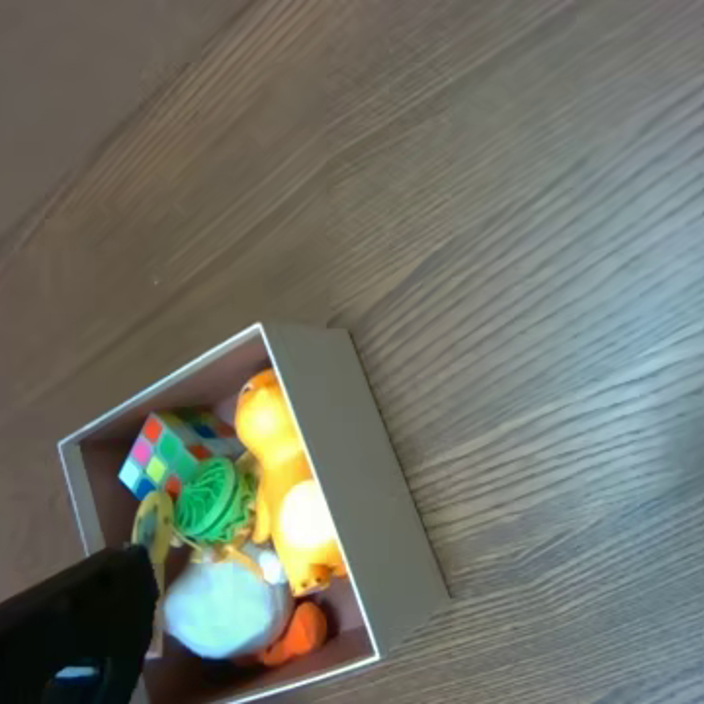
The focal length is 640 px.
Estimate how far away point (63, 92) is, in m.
0.578
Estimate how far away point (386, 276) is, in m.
0.432
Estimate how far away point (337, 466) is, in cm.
36.1
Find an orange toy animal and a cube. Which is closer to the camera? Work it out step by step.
Orange toy animal: pixel (292, 515), depth ≈ 36.9 cm
Cube: pixel (184, 437), depth ≈ 43.2 cm
Comparison: 36.9 < 43.2
Answer: orange toy animal
